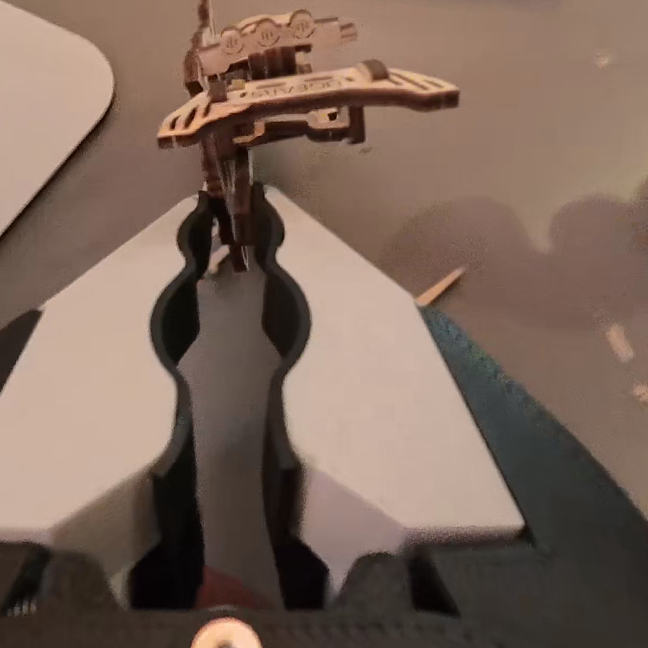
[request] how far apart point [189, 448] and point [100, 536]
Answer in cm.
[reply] 1.8 cm
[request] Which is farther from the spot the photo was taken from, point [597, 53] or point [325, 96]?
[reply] point [597, 53]
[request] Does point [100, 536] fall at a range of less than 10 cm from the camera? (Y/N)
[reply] Y
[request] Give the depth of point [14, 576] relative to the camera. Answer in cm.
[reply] 5.8 cm
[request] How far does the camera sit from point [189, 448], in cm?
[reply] 8.1 cm
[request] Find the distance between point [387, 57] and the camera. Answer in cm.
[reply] 23.6 cm
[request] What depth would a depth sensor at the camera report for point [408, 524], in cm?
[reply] 6.9 cm
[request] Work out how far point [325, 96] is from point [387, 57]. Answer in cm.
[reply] 14.0 cm
